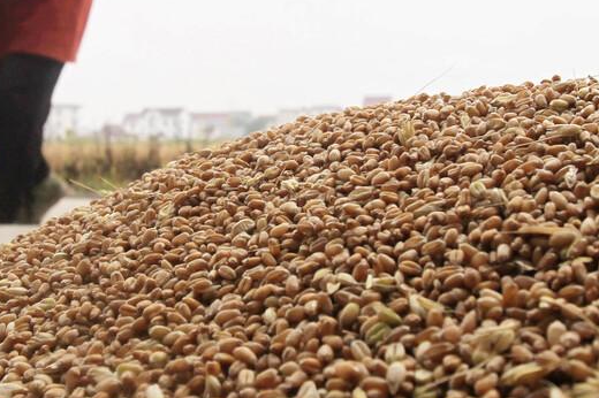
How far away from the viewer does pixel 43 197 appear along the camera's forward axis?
3.03 meters

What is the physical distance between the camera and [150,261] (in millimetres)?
1071

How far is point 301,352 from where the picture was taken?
0.83 metres

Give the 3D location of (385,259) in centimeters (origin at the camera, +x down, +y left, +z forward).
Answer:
(6, -9, 90)

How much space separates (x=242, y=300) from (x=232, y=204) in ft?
0.78

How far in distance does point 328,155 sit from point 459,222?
31cm

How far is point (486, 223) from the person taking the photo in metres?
0.90

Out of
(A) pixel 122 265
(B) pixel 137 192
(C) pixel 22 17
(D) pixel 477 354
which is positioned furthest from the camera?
(C) pixel 22 17

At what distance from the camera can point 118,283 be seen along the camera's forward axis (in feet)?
3.44

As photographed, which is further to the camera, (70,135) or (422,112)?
(70,135)

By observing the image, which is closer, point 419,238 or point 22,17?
point 419,238

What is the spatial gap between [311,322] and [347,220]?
17cm

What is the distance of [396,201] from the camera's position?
101 centimetres

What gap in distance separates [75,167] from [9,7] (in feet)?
6.17

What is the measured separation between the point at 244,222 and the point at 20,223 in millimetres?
2144

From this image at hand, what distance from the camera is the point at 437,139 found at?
3.69ft

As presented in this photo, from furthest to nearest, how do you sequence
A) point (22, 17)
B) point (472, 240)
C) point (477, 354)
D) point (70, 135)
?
1. point (70, 135)
2. point (22, 17)
3. point (472, 240)
4. point (477, 354)

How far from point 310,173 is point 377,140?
0.35 ft

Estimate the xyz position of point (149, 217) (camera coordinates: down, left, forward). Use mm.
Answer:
(26, 207, 1205)

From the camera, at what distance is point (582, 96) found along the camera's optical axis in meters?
1.15

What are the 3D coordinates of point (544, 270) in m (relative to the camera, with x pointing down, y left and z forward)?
(0.07, -0.24, 0.83)

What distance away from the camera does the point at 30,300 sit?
1.12m

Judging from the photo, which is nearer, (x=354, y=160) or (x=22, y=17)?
(x=354, y=160)
